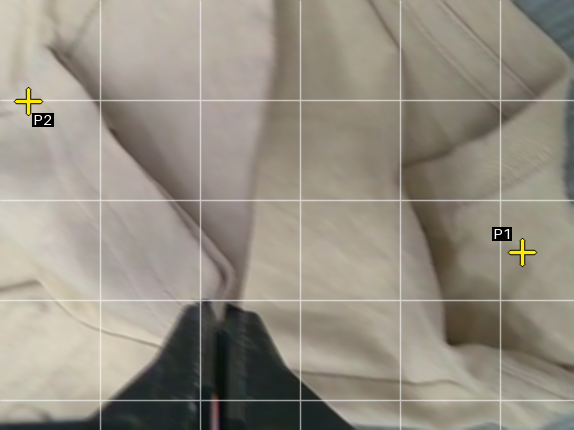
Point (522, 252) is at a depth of 21.3 centimeters.
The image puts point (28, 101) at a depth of 26.3 centimeters.
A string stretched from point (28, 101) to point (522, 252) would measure 19.0 centimeters.
